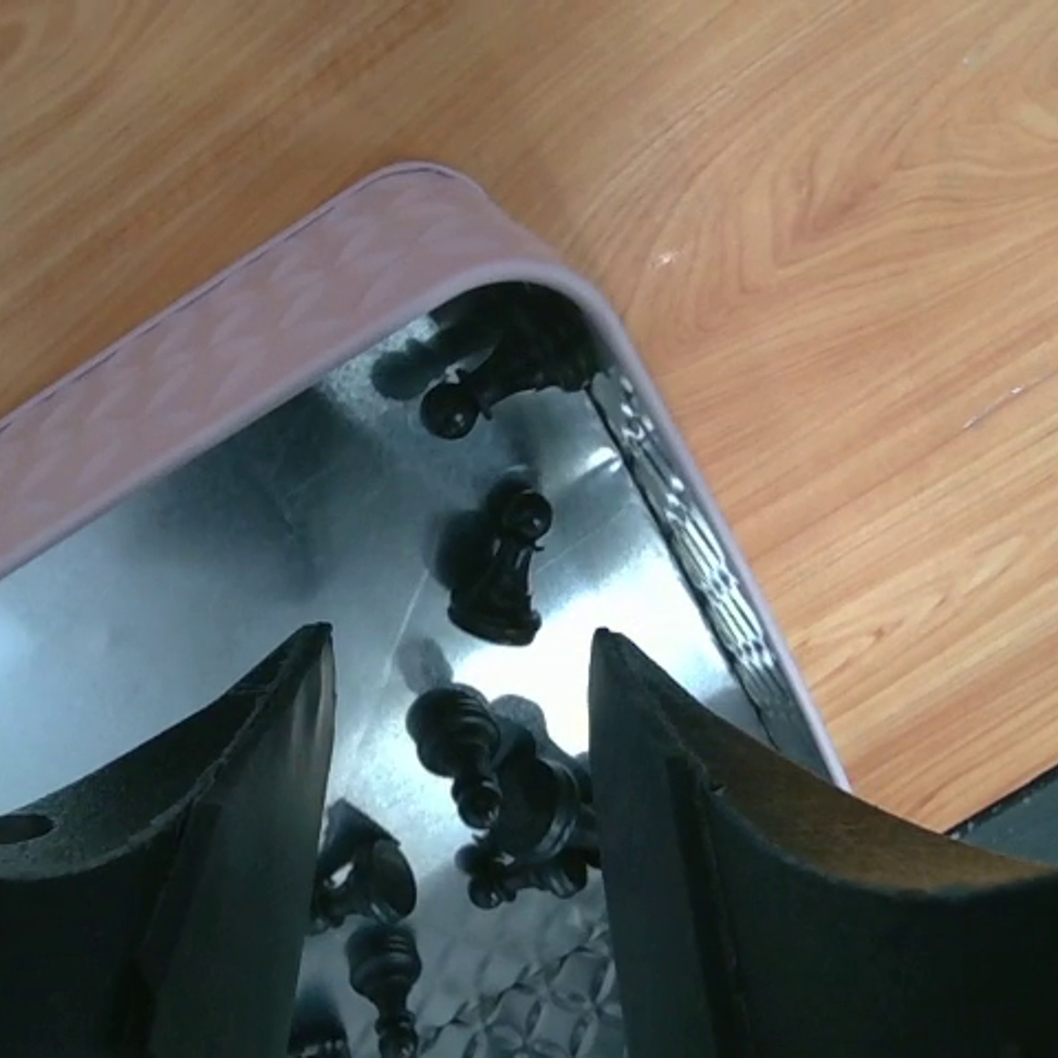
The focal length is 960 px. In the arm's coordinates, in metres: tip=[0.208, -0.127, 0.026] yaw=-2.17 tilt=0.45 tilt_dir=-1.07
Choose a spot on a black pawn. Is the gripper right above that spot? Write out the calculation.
Black pawn: pixel (494, 611)
Where the gripper would land: (446, 612)
Error right in the image ≈ 0.007 m
Error up in the image ≈ 0.001 m
Image right, in the arm's axes = (cos(yaw), sin(yaw)) = (cos(-2.17), sin(-2.17)) = (-0.564, -0.826)
Image up, in the arm's axes = (-sin(yaw), cos(yaw)) = (0.826, -0.564)
Move = error right × image right + error up × image up = 0.007 × (-0.564, -0.826) + 0.001 × (0.826, -0.564) = (-0.003, -0.006) m
Goal = tip + move = (0.208, -0.127) + (-0.003, -0.006) = (0.205, -0.133) m
Length of the move = √((-0.003)² + (-0.006)²) = 0.007 m
Lined up (within 0.02 m)? 0.007 < 0.02, so yes
